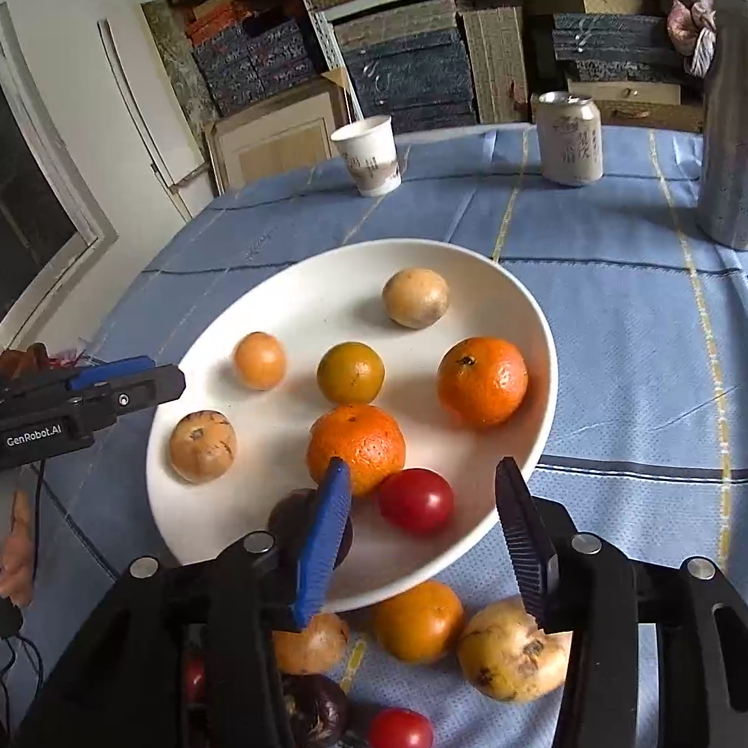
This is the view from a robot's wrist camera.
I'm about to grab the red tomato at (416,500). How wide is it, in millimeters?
The red tomato at (416,500): about 33 mm.
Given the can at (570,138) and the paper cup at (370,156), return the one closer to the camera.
The can is the nearer one.
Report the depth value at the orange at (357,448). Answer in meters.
Looks like 0.167 m.
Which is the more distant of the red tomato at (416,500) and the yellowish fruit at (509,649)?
It would be the red tomato.
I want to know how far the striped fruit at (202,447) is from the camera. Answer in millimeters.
The camera is 198 mm from the striped fruit at (202,447).
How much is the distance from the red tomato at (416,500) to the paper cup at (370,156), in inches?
Looks like 15.0 in.
